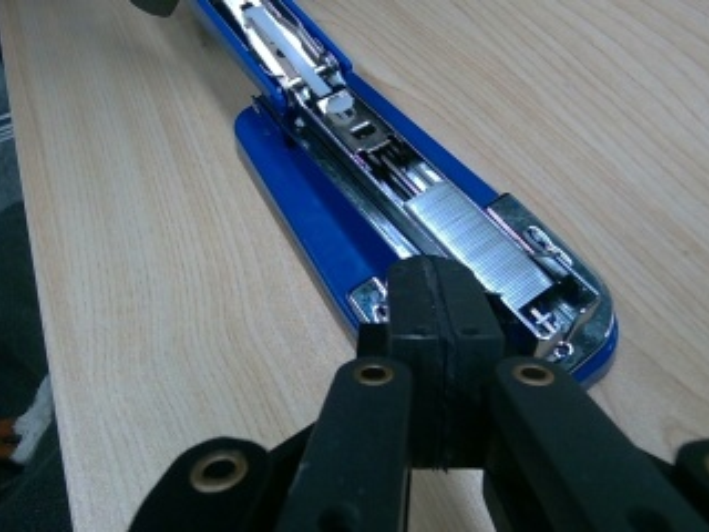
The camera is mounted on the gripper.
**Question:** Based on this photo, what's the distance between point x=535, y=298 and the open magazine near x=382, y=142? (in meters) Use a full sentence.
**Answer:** In the real scene, point x=535, y=298 and the open magazine near x=382, y=142 are separated by 0.061 meters, point to point.

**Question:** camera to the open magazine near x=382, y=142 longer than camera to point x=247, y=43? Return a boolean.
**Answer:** false

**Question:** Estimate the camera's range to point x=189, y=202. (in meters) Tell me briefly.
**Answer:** The distance from the camera to point x=189, y=202 is 0.163 meters.

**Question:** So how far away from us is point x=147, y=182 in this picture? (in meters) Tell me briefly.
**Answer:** Along the camera's viewing axis, point x=147, y=182 is 0.170 meters out.

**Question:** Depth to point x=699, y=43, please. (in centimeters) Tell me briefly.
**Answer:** Point x=699, y=43 sits 17.5 centimeters from the camera.

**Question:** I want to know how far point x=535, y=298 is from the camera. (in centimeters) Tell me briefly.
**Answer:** The camera is separated from point x=535, y=298 by 8.4 centimeters.

